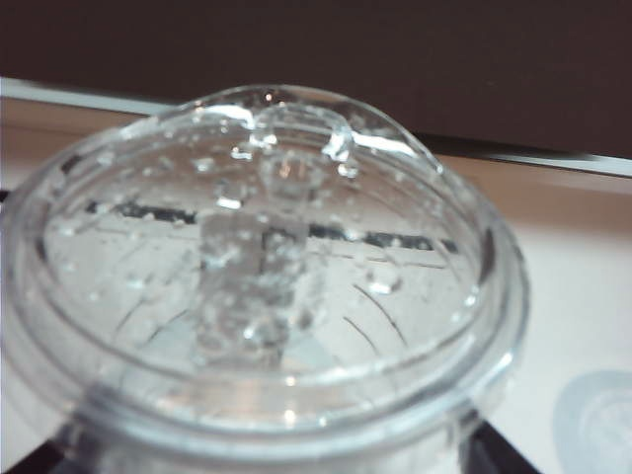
[request] Looking at this photo, what's the depth of point (572, 178)?
[A] 75 centimetres
[B] 142 centimetres
[C] 40 centimetres
[reply] [C] 40 centimetres
[request] How much distance separates the camera from point (477, 251)?
[A] 7 centimetres
[B] 30 centimetres
[C] 14 centimetres
[reply] [B] 30 centimetres
[request] what depth is point (570, 38) at
[A] 55 centimetres
[B] 33 centimetres
[reply] [B] 33 centimetres
[request] Need the closer of point (432, 65) and point (529, 321) to the camera.
[A] point (529, 321)
[B] point (432, 65)
[reply] [A] point (529, 321)
[request] Camera distance of point (507, 145)?
[A] 40 centimetres
[B] 64 centimetres
[reply] [A] 40 centimetres
